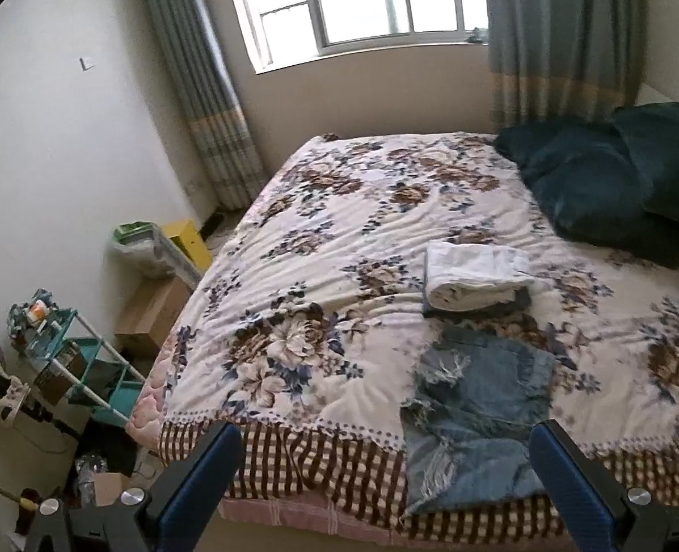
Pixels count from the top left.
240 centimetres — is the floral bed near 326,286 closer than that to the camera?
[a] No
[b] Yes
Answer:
[b] Yes
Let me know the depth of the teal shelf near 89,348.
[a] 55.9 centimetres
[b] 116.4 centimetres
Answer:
[b] 116.4 centimetres
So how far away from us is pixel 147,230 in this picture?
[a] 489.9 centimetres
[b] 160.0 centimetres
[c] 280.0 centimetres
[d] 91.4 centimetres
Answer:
[b] 160.0 centimetres
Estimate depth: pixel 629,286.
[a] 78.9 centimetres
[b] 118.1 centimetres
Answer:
[a] 78.9 centimetres
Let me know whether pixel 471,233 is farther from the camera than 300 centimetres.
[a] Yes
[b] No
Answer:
[b] No
